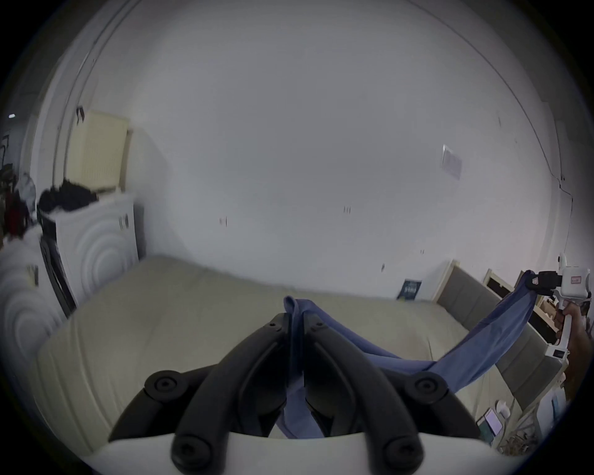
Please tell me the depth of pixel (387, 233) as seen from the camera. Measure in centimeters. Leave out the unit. 94.0
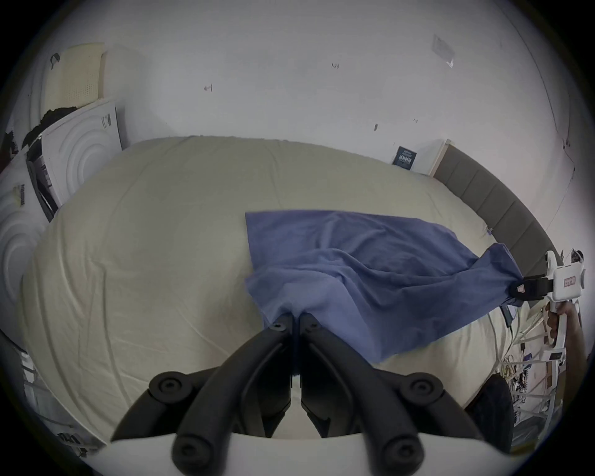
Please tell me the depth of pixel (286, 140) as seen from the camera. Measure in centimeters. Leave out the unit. 89.4
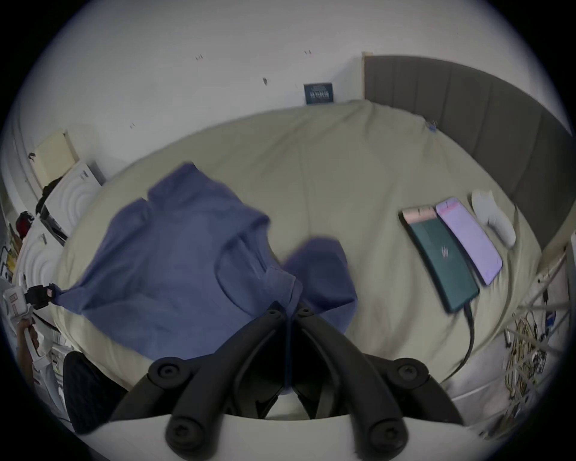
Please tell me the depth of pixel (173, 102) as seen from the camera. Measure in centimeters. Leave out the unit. 70.2
